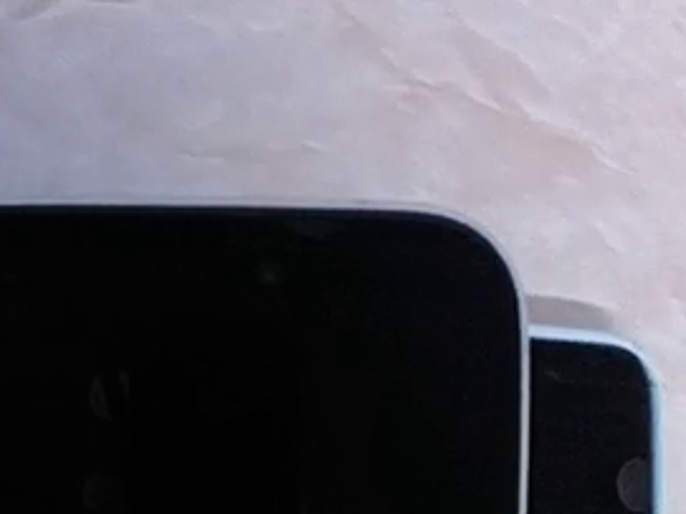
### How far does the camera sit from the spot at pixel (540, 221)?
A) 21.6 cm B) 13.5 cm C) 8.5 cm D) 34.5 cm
A

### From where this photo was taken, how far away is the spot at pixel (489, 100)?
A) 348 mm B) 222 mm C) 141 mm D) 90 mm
B

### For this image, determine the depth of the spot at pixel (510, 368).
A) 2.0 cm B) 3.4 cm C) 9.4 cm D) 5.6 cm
C

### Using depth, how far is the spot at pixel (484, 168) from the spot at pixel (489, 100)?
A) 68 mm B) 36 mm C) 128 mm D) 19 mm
D

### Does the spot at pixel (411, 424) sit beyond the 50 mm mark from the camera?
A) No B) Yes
B

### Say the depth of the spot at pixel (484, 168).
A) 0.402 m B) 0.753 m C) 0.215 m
C

